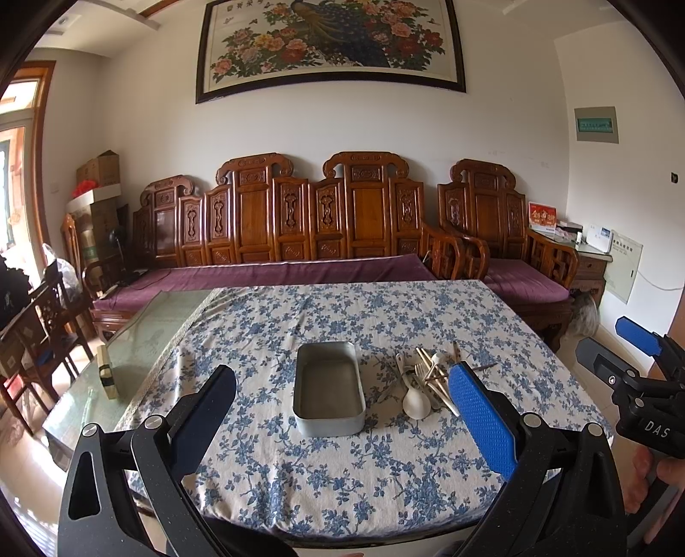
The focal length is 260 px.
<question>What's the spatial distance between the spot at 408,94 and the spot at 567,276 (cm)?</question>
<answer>147.6 cm</answer>
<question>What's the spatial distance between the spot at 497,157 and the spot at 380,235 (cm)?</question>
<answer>104.4 cm</answer>
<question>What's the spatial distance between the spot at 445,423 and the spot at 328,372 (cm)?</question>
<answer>27.1 cm</answer>
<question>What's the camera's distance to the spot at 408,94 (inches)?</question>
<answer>50.8 in</answer>
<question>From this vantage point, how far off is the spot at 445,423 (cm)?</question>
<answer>41.4 cm</answer>
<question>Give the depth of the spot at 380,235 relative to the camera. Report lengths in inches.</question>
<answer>61.2 in</answer>
